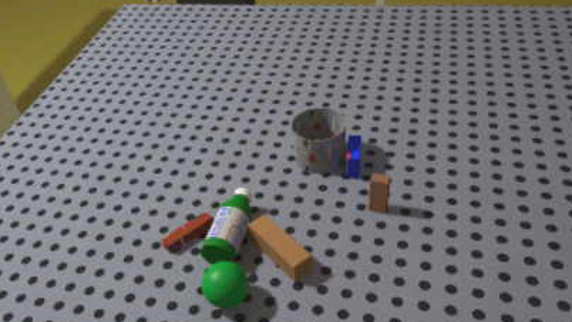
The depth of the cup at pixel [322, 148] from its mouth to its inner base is 7.4 cm.
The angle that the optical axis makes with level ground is 41 degrees.
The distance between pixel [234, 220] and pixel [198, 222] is 7.5 cm.
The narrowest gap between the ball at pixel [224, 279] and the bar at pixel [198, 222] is 9.9 cm.
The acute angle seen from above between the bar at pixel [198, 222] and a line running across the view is 42 degrees.
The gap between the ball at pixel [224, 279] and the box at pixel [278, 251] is 5.8 cm.
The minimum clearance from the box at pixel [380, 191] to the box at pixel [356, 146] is 6.1 cm.
